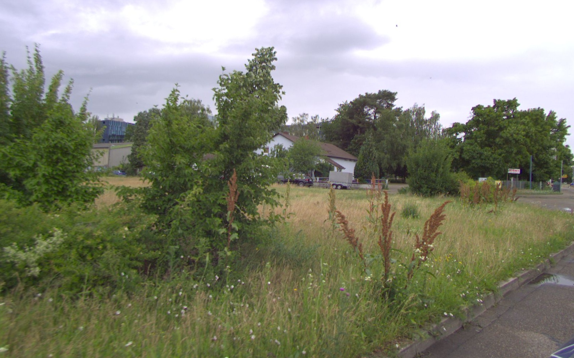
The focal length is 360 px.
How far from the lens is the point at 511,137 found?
1424 inches

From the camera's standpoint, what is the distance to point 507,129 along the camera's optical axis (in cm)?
3697

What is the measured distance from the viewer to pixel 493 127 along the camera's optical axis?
37643mm

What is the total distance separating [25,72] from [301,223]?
5288 millimetres

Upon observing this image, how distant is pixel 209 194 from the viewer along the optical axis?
4.42 metres

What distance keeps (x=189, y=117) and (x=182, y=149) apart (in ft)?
3.13

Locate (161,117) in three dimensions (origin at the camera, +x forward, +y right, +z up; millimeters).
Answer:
(4283, -1524, 724)

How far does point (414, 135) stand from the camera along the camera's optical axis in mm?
78031

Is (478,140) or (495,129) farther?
(478,140)

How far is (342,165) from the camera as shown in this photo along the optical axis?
6360 centimetres

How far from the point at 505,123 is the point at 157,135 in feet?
134

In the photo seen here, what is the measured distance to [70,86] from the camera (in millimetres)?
6663

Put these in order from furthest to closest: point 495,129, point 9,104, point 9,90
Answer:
point 495,129, point 9,90, point 9,104

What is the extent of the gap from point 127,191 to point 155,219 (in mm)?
785

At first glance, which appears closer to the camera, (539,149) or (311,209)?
(311,209)

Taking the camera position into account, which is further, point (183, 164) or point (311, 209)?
point (311, 209)

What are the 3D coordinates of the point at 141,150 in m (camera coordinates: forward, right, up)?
(4.75, -1.96, 0.37)

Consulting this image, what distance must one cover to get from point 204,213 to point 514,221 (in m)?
9.63

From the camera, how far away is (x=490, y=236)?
7.52 metres

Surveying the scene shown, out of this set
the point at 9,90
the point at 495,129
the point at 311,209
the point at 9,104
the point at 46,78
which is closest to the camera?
the point at 9,104

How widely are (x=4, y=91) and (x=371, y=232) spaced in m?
6.09

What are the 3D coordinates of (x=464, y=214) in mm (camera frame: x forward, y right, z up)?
(10766, 5254, -1015)

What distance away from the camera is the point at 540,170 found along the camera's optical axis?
42250 mm
